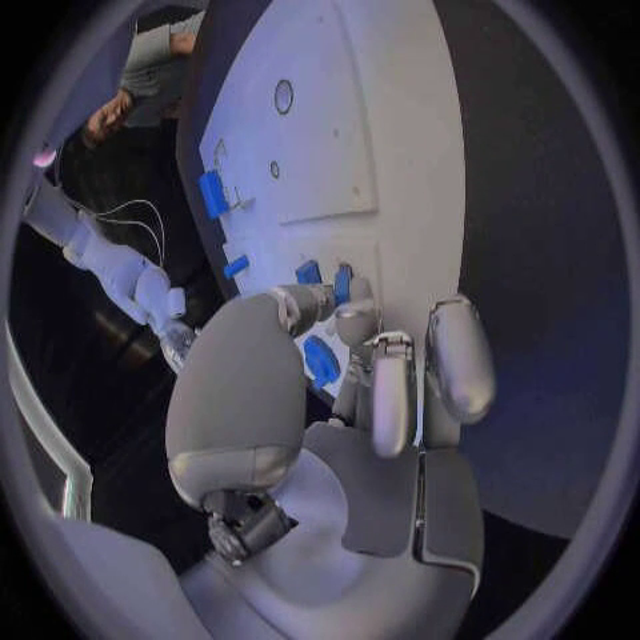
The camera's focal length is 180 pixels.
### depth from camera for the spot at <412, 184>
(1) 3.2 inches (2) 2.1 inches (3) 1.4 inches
1

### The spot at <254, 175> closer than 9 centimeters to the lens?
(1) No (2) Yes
1

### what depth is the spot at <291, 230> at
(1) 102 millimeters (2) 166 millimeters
2

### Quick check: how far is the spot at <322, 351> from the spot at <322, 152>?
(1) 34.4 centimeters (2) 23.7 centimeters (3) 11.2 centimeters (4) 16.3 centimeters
4

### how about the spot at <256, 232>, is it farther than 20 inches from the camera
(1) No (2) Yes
1

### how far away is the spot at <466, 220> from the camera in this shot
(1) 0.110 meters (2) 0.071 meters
2

